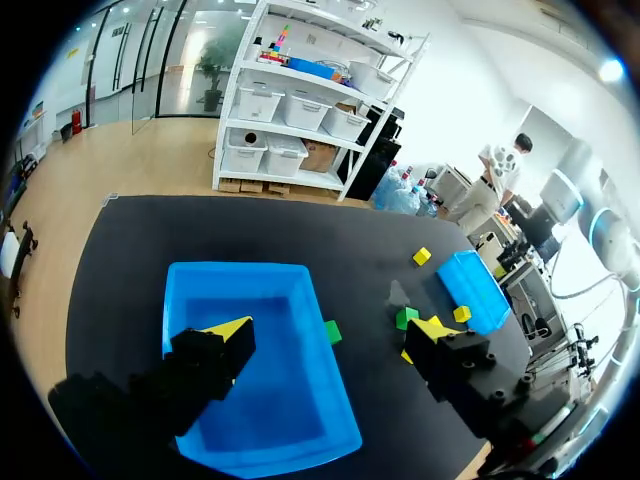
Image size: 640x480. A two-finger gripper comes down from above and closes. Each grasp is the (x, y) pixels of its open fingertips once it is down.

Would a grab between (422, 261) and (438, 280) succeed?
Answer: No

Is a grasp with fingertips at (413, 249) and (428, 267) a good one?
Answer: Yes

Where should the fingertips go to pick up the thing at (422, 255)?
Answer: [[408, 248], [430, 268]]

